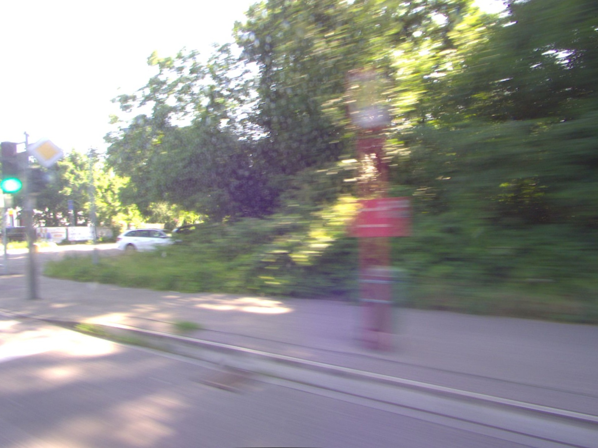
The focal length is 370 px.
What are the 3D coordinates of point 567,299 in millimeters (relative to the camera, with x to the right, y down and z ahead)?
(4333, 1177, 6192)

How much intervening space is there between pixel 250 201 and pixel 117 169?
26.5 ft

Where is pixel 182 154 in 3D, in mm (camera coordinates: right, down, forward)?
(-5467, -3124, 16993)

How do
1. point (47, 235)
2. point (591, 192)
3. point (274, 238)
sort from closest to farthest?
point (591, 192), point (274, 238), point (47, 235)

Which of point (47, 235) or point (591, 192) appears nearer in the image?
point (591, 192)

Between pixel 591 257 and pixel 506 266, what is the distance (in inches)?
62.3

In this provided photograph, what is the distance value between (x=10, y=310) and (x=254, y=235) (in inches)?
220

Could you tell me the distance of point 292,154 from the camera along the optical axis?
48.0ft

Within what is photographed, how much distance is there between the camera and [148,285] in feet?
32.0

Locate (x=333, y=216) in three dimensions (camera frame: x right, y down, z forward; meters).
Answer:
(0.90, -0.18, 9.66)

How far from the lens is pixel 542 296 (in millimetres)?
6182

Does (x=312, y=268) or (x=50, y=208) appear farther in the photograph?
(x=50, y=208)

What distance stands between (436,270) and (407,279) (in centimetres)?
61

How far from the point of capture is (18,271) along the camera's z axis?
13188 mm

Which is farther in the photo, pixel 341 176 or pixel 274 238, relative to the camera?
pixel 341 176

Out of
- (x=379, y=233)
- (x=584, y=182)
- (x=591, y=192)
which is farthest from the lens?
(x=584, y=182)

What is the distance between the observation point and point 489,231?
7947 mm

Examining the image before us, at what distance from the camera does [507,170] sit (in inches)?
313

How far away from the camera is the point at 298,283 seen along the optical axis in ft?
25.3

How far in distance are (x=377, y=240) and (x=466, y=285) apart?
326 centimetres

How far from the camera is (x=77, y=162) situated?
108ft

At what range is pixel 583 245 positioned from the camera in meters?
6.55

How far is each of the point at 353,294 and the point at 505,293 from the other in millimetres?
2519
